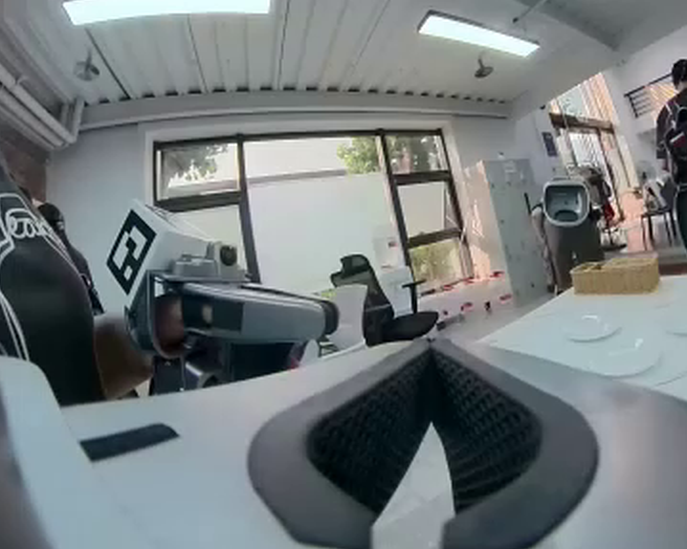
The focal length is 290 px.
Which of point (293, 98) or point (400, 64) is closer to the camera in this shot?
point (400, 64)

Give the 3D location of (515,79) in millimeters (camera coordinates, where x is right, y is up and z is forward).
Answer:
(2228, 2617, 2818)

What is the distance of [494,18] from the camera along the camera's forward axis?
5.585 ft

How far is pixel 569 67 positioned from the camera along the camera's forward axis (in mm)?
2323

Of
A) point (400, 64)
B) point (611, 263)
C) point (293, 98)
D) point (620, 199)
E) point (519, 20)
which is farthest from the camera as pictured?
point (620, 199)

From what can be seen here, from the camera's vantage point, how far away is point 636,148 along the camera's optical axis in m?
3.199

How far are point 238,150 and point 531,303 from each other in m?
3.998

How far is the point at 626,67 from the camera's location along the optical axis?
9.249ft

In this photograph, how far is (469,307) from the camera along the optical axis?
3.219 m

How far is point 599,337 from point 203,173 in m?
3.672

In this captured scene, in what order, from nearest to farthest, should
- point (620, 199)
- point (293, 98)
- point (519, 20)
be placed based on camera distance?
point (519, 20), point (293, 98), point (620, 199)

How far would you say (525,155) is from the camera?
371.6 cm

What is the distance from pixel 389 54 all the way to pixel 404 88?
0.789 meters

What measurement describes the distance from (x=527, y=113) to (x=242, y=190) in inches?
168.25

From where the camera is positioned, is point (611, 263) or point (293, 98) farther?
point (293, 98)

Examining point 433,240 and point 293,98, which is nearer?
point 293,98

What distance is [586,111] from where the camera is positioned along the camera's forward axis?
3.379 metres

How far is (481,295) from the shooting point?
3227mm

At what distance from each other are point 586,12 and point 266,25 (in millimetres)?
3133

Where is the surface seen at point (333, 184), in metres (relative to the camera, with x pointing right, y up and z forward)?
(-0.145, 1.064, 3.424)

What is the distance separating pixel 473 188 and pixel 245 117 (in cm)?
289.4

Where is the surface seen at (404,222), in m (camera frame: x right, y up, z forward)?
(0.768, 0.651, 3.620)

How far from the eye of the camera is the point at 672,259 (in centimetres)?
190.2
